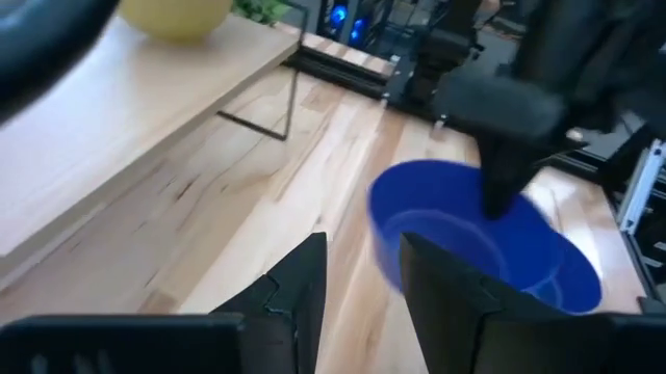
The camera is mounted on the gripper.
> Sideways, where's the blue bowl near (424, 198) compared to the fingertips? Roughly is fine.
right: 60 mm
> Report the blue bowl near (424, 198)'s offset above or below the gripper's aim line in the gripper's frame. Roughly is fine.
down: 43 mm
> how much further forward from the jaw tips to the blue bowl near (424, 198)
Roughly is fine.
155 mm
